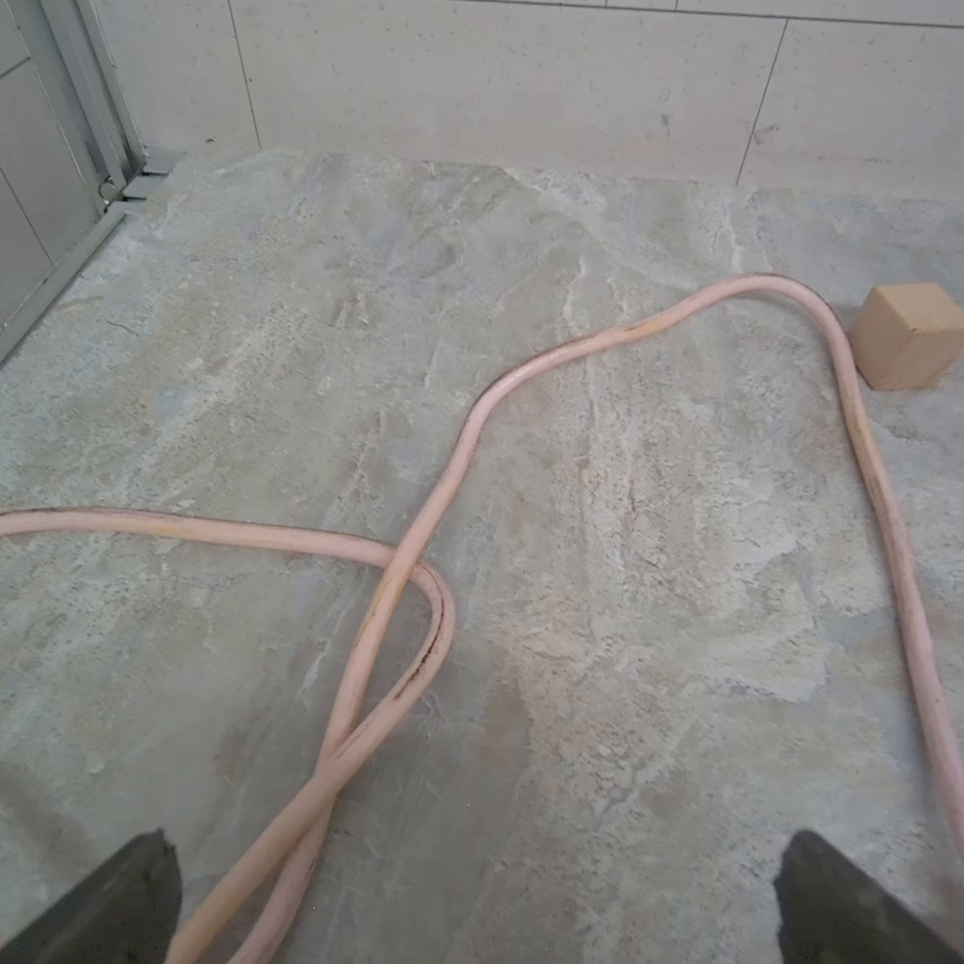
Operator: Distance of the wooden cube from the lens? (Unit: inches) Round it.
Robot: 10 inches.
Operator: Would the gripper have to move left or right to meet the wooden cube?
Robot: Right.
